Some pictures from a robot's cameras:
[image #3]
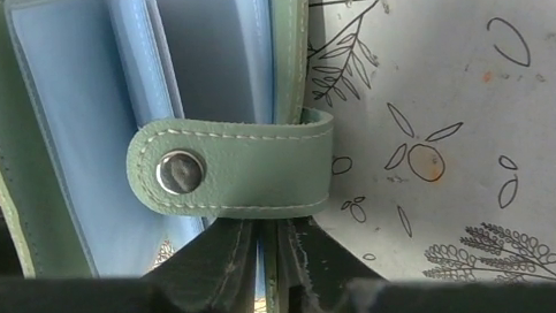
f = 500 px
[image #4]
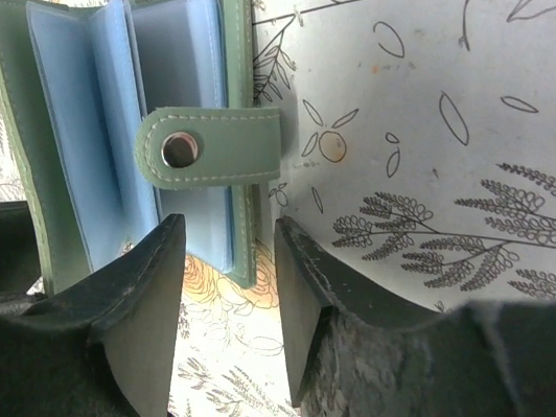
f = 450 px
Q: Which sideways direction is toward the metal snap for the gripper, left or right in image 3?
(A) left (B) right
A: (A) left
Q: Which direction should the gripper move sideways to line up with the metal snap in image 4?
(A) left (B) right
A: (A) left
